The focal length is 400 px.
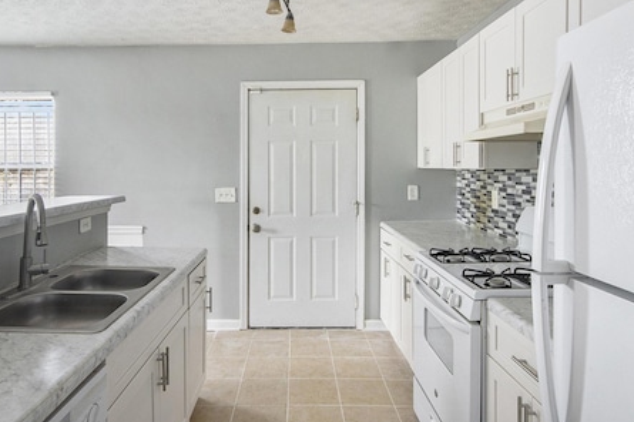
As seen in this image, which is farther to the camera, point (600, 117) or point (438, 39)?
point (438, 39)

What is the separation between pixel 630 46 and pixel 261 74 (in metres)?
2.92

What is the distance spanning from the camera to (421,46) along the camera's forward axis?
11.2 ft

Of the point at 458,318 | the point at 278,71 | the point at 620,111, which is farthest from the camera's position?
the point at 278,71

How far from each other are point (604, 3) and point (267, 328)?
3.06 m

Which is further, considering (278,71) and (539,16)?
(278,71)

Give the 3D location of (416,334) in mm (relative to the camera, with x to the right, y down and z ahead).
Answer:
(517, 643, 2256)

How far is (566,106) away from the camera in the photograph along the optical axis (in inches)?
35.1

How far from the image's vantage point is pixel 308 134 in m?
3.38

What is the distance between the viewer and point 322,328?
353 centimetres

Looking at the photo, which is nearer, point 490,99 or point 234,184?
point 490,99

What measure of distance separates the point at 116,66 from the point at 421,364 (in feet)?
10.6

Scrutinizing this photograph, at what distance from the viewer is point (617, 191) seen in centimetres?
78

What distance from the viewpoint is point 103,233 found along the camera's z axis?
2.26m

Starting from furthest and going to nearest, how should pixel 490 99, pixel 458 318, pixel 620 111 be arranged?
pixel 490 99 → pixel 458 318 → pixel 620 111

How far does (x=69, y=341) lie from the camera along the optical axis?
1046 millimetres

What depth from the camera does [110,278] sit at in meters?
1.83

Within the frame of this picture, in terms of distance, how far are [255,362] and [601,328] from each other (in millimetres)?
2468

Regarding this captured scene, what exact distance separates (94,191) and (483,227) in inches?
125

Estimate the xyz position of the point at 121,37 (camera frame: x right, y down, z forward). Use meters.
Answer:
(-1.59, -1.41, 3.05)

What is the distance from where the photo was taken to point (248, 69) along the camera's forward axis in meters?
3.32

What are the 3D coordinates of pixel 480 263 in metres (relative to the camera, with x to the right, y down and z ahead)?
(0.79, 0.24, 2.07)

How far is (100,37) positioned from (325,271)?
8.78ft
